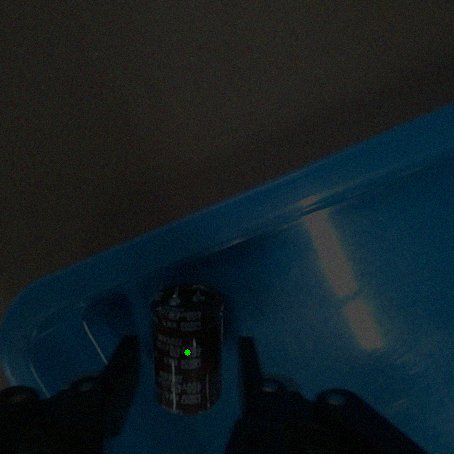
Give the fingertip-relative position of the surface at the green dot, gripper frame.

Right: 0.2 centimetres, up: 2.0 centimetres, back: 2.8 centimetres

